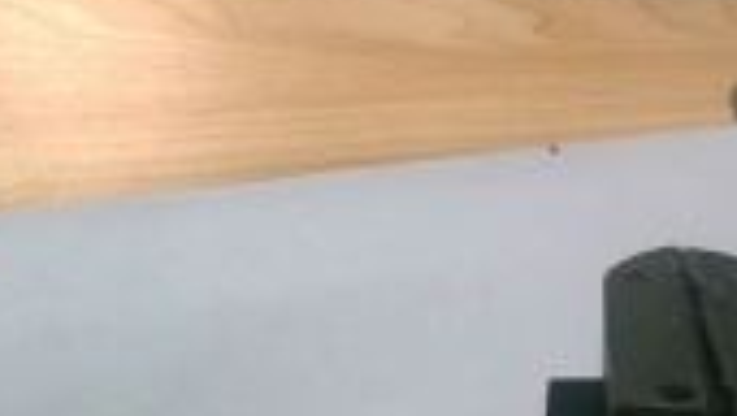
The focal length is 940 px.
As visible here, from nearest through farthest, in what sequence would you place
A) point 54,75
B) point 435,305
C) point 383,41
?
1. point 435,305
2. point 54,75
3. point 383,41

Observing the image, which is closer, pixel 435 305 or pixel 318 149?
pixel 435 305

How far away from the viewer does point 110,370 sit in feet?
0.63

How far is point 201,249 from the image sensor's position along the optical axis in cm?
21.9

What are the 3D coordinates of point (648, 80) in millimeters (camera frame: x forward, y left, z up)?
(369, -111, 52)

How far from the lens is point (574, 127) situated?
333 millimetres

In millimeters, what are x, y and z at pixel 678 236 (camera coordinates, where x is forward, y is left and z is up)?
(273, -93, -8)

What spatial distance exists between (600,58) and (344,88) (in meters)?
0.12

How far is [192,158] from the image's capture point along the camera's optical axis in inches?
10.61

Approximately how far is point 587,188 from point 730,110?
0.14 meters

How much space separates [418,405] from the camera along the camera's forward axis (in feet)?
0.67

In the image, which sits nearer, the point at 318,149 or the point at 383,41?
the point at 318,149

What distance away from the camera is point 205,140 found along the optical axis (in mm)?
275

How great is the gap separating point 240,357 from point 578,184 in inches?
4.71

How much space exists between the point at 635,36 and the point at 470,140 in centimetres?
12.2

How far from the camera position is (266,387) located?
0.652ft

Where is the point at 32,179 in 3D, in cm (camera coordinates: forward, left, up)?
(25.0, 7.7, 0.6)

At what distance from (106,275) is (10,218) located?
2.2 cm

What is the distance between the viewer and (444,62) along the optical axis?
33.4cm

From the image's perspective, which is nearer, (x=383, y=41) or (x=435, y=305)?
(x=435, y=305)

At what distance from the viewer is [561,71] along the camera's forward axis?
1.160ft

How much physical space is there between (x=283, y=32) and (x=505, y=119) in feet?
0.25

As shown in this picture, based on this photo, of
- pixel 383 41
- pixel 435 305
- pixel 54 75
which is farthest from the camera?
pixel 383 41
